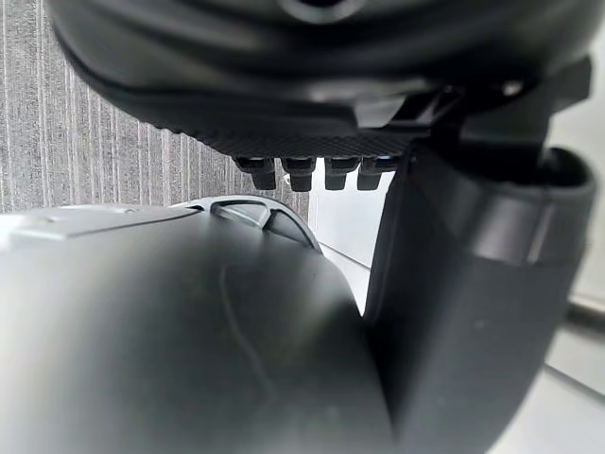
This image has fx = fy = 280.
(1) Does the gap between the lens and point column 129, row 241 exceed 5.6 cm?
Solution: Yes.
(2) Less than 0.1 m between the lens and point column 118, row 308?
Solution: Yes.
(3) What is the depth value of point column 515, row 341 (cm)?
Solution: Point column 515, row 341 sits about 4.6 cm away.
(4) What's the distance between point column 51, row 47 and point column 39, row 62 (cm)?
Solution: It comes to 3.1 cm.
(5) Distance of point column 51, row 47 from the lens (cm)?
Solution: Point column 51, row 47 sits about 43.9 cm away.
